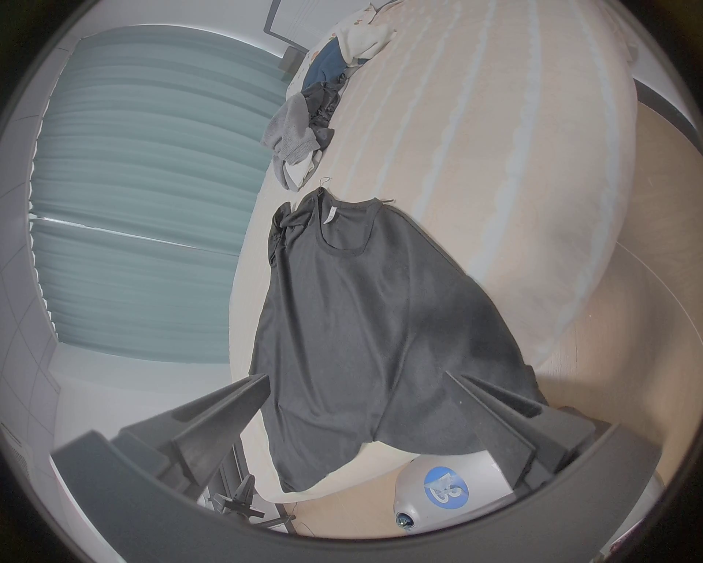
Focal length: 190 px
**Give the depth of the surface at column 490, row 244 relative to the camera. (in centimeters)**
11.8

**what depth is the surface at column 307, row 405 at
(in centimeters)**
26.8

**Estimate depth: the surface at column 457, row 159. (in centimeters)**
14.2

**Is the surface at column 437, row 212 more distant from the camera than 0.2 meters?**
No

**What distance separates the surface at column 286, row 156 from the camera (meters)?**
0.357

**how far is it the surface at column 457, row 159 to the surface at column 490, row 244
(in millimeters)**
88

